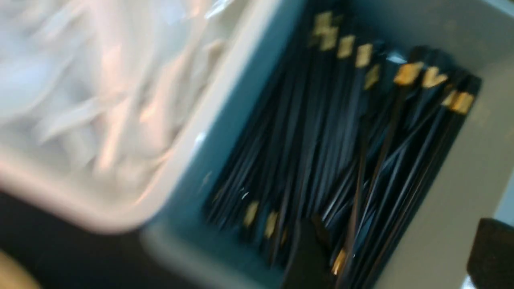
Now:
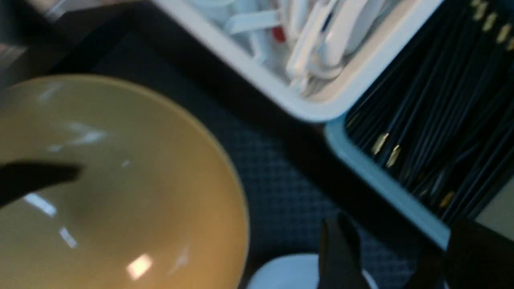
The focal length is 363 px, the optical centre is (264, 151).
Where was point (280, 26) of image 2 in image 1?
[101, 115]
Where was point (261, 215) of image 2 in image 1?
out of view
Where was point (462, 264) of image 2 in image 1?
on the gripper
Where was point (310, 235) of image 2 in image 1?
out of view
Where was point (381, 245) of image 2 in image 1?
out of view
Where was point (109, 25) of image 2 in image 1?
out of view
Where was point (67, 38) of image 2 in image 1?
out of view
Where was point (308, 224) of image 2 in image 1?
out of view
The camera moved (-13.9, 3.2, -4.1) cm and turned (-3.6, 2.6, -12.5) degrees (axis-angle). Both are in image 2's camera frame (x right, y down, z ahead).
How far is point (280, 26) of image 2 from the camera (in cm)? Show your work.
In image 1: (101, 115)
Lens distortion: small
With the camera's turn undone = (101, 115) rotated by (3.6, -2.6, 12.5) degrees = (94, 53)
Shift in x = 94 − 280 = -186 px
Pixels from centre = 94 − 264 = -170 px
Depth = (focal length × move right − pixels from centre × move ahead) ÷ shift = (363 × (-13.9) − (-170) × (-4.1)) ÷ (-186) = (-5045.7 − 697) ÷ (-186) = -5742.7 ÷ (-186) = 30.9 cm
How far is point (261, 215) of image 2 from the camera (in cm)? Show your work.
In image 1: out of view, so can't triangulate
Estimated depth ≈ 35.3 cm
